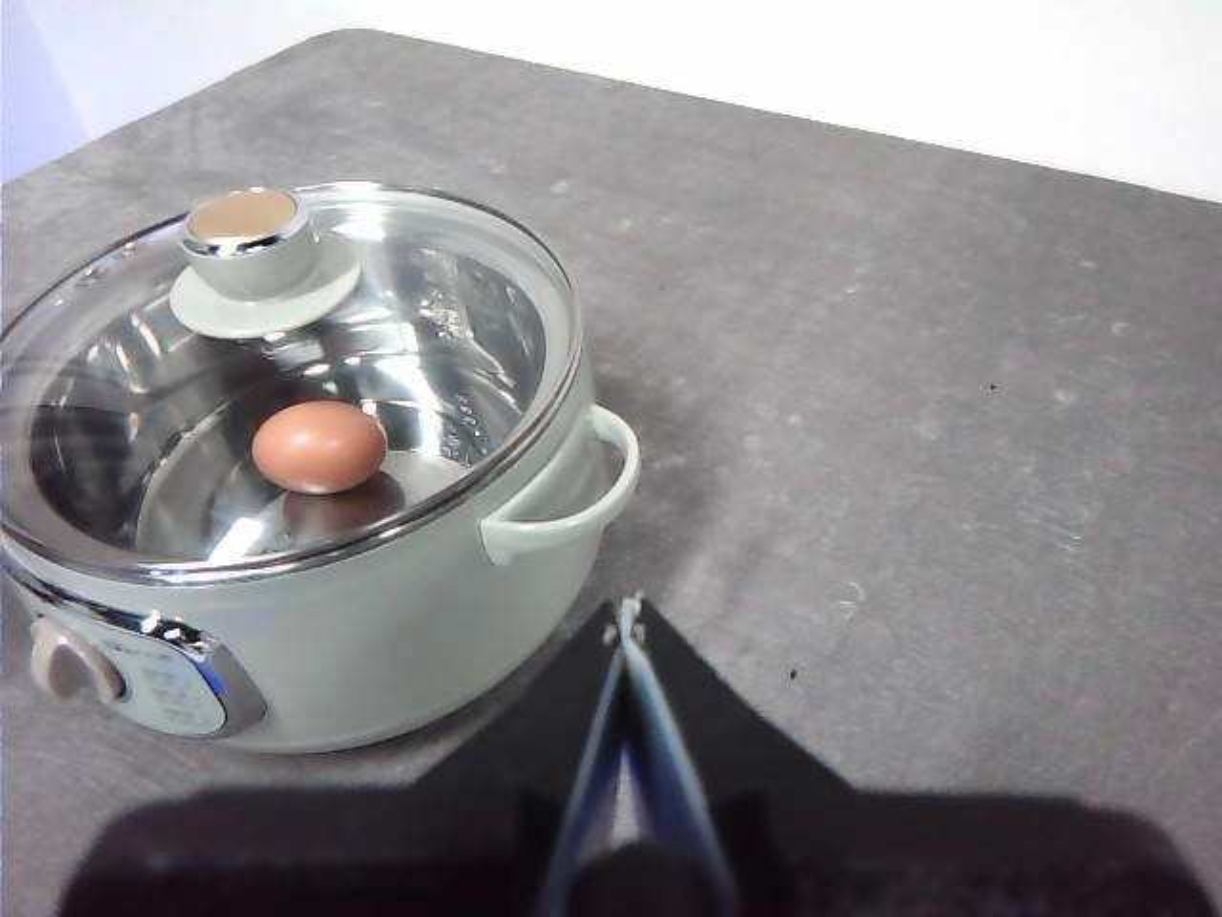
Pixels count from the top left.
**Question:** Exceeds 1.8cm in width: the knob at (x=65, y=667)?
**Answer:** Yes

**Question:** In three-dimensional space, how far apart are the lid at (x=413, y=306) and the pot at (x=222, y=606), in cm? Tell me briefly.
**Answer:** ~19.4cm

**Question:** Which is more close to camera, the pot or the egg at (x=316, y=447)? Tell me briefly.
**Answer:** Closer: the pot

